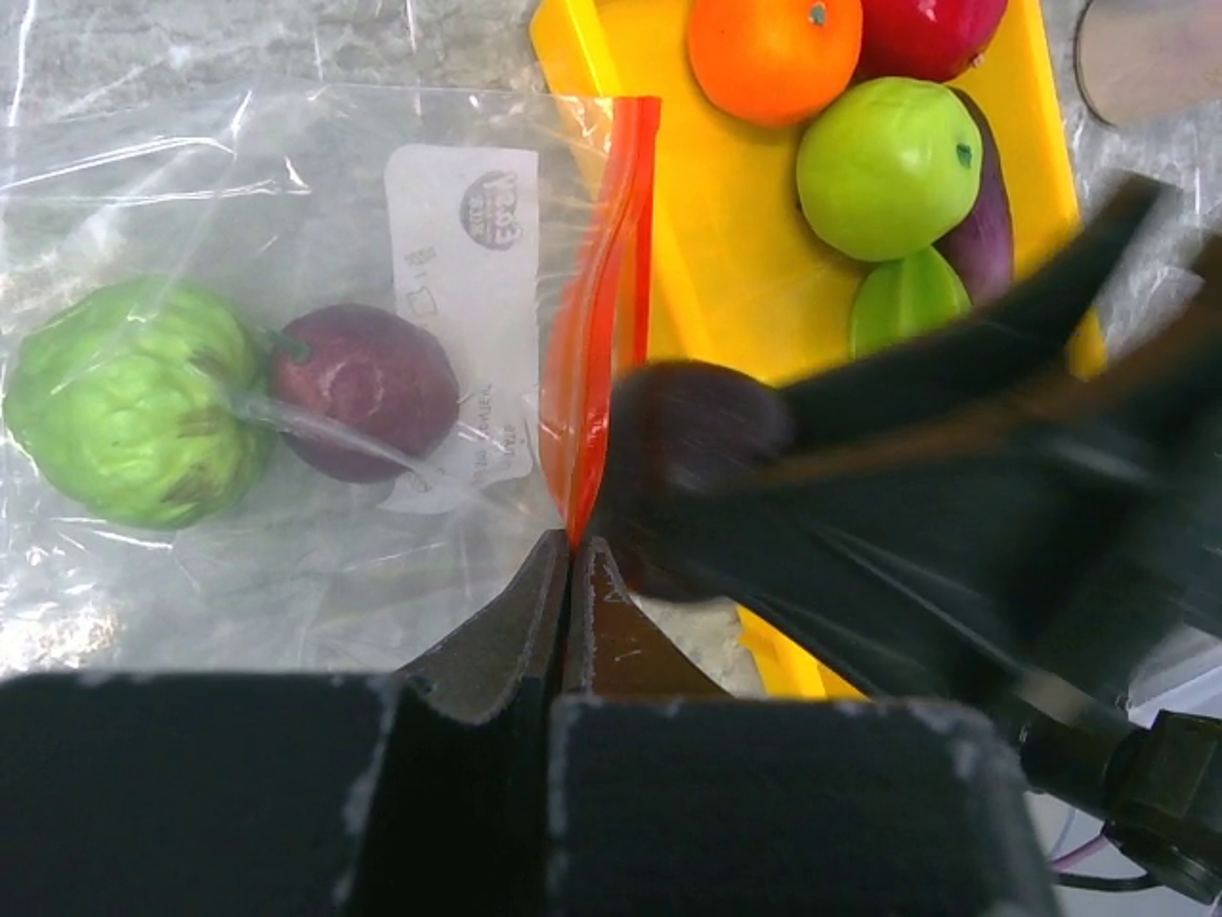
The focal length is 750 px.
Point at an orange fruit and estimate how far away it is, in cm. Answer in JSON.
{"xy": [774, 62], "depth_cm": 30.5}
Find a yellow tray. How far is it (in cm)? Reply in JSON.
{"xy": [753, 297], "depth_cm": 36.9}
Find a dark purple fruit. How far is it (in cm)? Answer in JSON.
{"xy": [978, 247], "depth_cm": 38.3}
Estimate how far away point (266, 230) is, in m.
0.274
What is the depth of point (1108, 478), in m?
0.117
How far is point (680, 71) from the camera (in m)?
0.339
